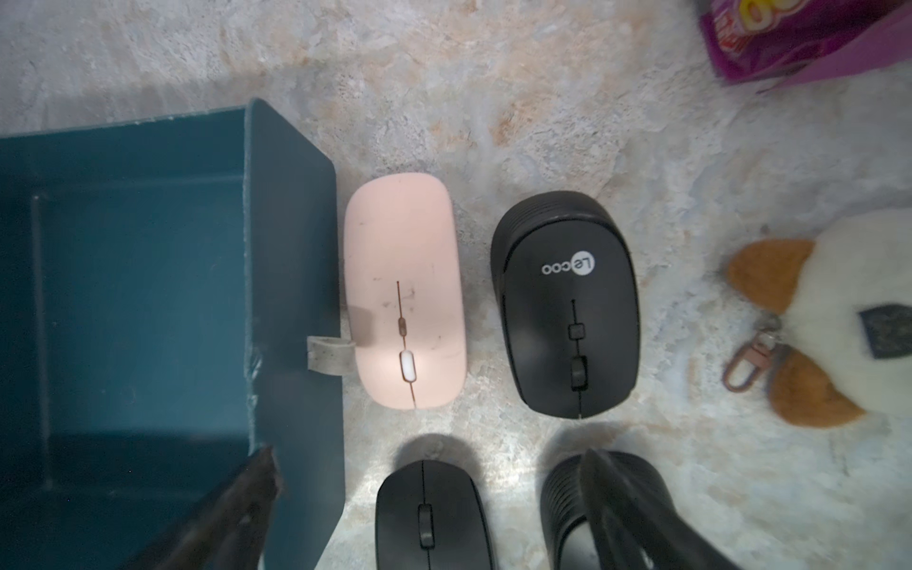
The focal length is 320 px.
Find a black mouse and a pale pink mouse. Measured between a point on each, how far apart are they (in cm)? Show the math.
Black mouse: at (567, 306), depth ≈ 13.5 cm
Pale pink mouse: at (404, 296), depth ≈ 15.0 cm
Offset in the image plane ≈ 7.1 cm
Depth offset = 15.0 - 13.5 = 1.5 cm
Distance = sqrt(offset in the image plane^2 + depth offset^2) = sqrt(7.1^2 + 1.5^2) = 7.3 cm
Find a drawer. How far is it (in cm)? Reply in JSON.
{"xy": [138, 296], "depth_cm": 19.5}
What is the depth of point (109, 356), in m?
0.199
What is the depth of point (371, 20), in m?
0.176
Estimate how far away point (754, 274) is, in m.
0.140
